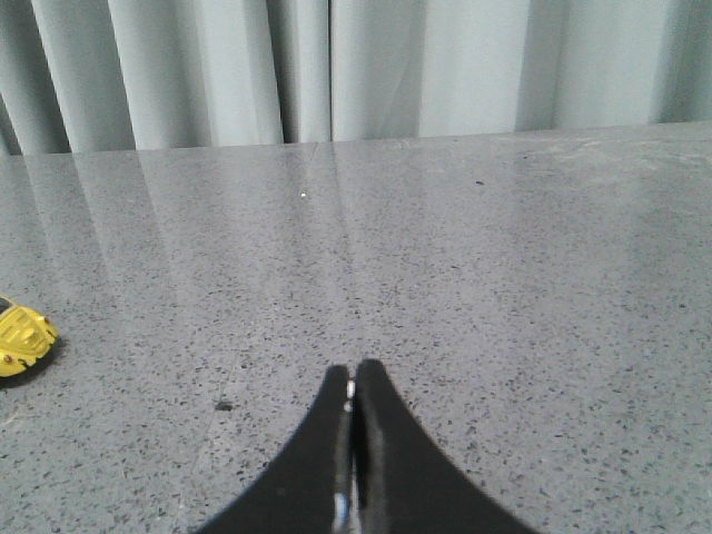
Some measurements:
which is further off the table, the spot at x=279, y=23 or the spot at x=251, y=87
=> It's the spot at x=279, y=23.
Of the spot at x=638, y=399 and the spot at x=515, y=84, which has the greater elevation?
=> It's the spot at x=515, y=84.
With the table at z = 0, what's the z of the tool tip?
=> I'd estimate 3.2 inches.
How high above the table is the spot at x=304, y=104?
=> Its height is 1.8 inches.
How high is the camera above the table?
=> The camera is at 6.3 inches.
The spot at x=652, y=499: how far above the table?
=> It's 0.0 inches up.
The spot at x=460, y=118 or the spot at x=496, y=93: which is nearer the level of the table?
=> The spot at x=460, y=118 is lower.
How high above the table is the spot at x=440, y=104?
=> It's 1.4 inches up.
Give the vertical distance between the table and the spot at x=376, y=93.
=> Its height is 2.1 inches.
